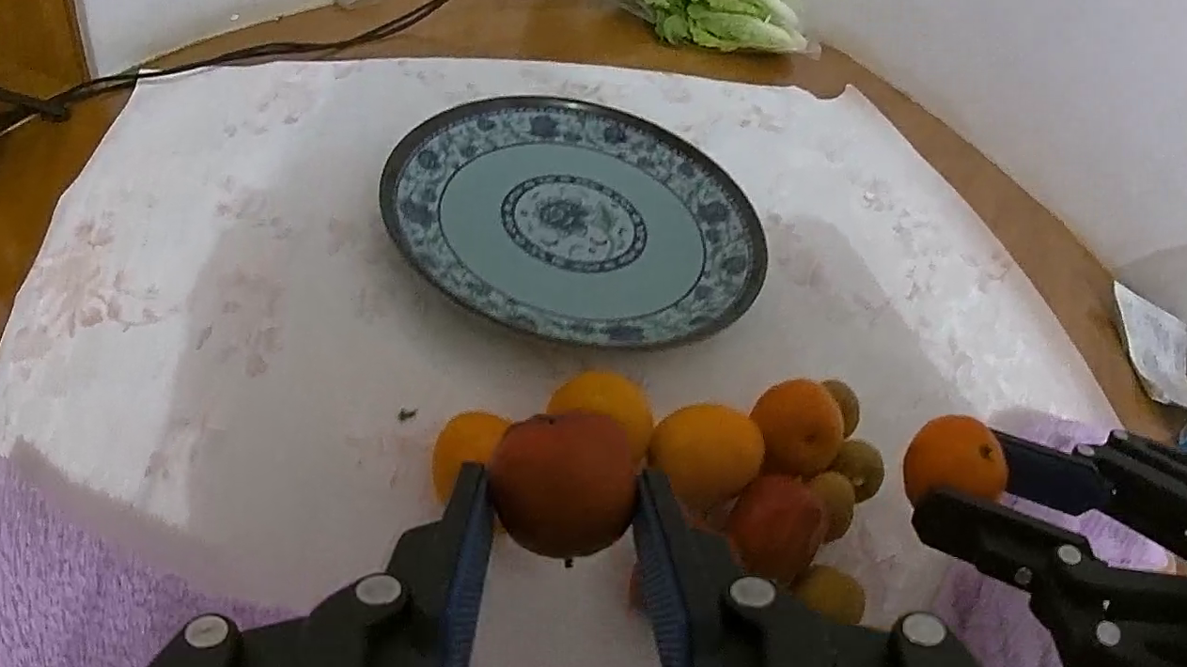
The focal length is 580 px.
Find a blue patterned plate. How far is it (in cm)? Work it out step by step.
Pixel: (573, 224)
Edges: (381, 178), (766, 267)
Apparent size = sqrt((766 - 381)^2 + (267 - 178)^2) = 395 px
Real size: about 17.3 cm
Distance from the camera = focal length * real size / apparent size = 580 * 17.3 / 395 = 25.4 cm
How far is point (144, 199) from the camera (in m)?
0.226
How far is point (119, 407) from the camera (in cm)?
16.1
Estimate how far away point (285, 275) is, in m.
0.213
